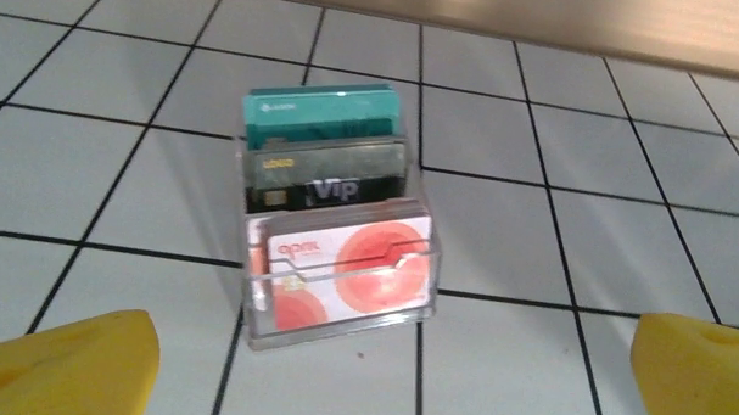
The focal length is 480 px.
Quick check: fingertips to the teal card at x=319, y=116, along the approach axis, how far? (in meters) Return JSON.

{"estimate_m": 0.195}

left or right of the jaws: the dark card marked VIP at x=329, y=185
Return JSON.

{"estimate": "left"}

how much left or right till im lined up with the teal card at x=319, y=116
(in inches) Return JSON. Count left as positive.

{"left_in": 1.7}

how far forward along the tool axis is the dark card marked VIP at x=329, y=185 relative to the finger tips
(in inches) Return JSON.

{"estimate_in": 6.6}

